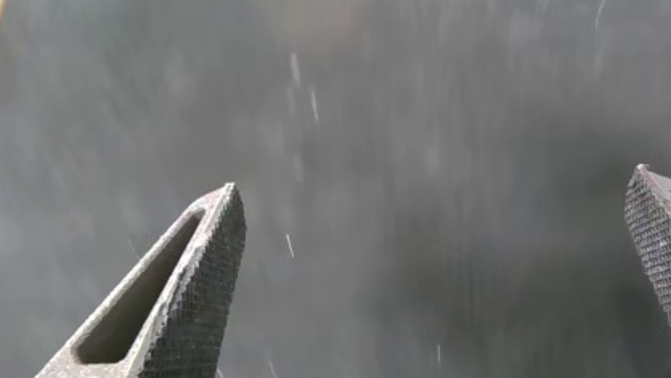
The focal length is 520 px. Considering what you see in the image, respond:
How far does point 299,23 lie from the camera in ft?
0.950

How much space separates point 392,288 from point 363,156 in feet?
0.213

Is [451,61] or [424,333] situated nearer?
[424,333]

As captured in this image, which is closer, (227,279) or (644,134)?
(227,279)

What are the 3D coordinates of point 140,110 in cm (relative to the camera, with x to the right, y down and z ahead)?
(-10.1, -4.1, 28.8)

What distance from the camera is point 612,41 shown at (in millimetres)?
242

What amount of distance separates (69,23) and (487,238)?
27.6 cm

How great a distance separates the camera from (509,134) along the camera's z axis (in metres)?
0.232

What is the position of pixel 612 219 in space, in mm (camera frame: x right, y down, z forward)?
(116, 13, 205)

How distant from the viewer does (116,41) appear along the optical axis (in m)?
0.315

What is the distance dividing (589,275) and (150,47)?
258 mm

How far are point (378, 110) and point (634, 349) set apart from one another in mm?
153

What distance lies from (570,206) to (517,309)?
51 millimetres

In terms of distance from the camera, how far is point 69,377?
3.04 inches

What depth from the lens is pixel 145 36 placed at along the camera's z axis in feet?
1.020

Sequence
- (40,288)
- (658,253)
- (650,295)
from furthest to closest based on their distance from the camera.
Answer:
(40,288), (650,295), (658,253)

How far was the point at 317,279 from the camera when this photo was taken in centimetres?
22.5

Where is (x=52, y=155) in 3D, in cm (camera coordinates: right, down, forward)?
(-14.7, -1.7, 28.9)

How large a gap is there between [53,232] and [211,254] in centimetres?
19.6

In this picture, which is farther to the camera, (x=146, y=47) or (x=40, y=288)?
(x=146, y=47)

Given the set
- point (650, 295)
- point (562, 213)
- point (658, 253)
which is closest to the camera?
point (658, 253)

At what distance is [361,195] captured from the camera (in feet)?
0.776

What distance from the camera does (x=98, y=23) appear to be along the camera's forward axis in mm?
324
